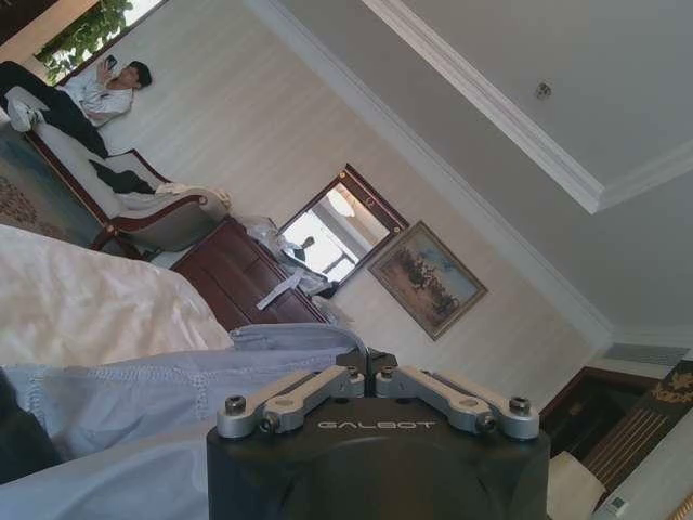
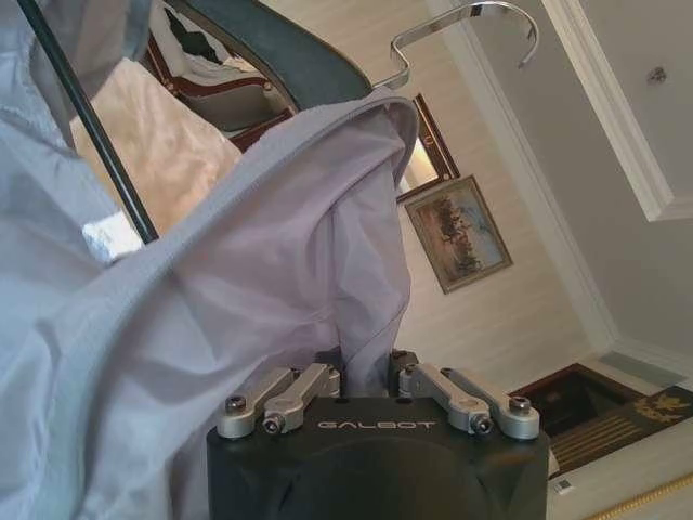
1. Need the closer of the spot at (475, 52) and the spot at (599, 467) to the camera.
The spot at (599, 467)
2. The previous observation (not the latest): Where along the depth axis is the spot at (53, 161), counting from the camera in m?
2.96 metres
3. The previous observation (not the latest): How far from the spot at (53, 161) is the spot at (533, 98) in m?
3.19 metres
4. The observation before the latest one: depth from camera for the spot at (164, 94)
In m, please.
3.79 metres
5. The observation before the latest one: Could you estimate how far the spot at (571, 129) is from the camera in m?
2.38 metres
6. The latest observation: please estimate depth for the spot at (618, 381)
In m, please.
2.91 metres
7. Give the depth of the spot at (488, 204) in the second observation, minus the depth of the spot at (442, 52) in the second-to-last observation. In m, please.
0.81 metres
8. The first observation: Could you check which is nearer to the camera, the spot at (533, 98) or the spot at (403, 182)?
The spot at (533, 98)
